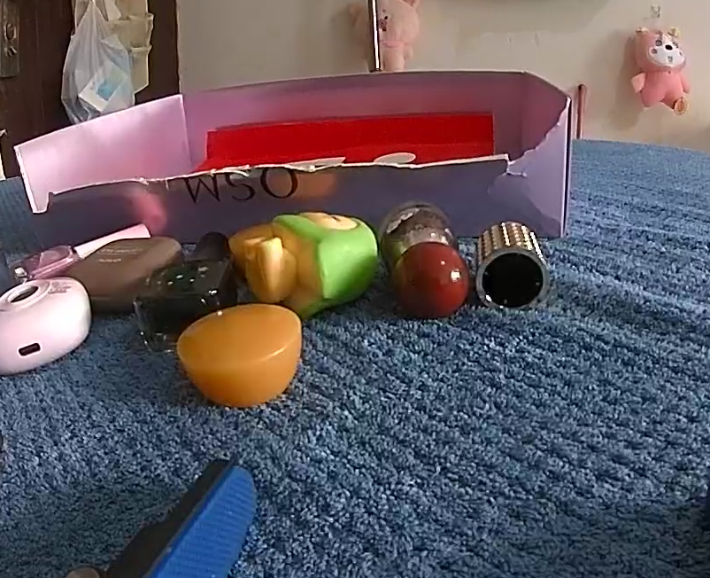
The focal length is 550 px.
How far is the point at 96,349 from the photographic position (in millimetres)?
188

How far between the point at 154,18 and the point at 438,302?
5.094 ft

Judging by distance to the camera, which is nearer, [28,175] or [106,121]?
[28,175]

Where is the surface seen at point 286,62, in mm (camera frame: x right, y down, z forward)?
(-224, -650, 1483)

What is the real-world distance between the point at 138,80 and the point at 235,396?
1448 mm

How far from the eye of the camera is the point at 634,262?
0.688 ft

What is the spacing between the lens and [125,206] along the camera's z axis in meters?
0.270

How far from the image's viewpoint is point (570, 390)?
13.7 cm

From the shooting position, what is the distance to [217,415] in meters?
0.146

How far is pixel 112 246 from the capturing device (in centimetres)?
24.2

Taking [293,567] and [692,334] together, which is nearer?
[293,567]

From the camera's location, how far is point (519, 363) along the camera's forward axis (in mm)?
154

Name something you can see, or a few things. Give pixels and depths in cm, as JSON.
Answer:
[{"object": "studded metal tube", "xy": [513, 275], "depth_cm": 18.1}, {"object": "orange half-sphere", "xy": [241, 352], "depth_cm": 14.6}, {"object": "dark red ball", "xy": [431, 279], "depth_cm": 17.6}]

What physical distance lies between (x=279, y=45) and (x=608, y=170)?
1328 mm

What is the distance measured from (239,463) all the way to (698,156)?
1.644 ft

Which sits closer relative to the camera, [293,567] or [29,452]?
[293,567]

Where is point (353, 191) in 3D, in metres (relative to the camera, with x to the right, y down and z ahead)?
(-0.001, -0.044, 0.245)

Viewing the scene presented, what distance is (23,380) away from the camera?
173 millimetres
